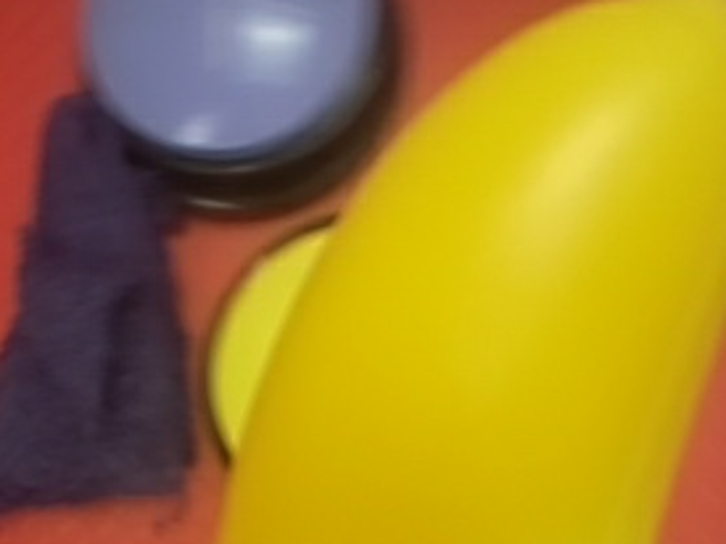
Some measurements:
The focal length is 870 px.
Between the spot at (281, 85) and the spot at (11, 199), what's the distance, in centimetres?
about 9.2 centimeters
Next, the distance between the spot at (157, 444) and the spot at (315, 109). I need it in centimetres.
about 9.3 centimeters
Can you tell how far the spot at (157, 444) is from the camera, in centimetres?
about 22.4 centimeters
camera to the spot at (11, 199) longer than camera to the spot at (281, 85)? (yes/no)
yes
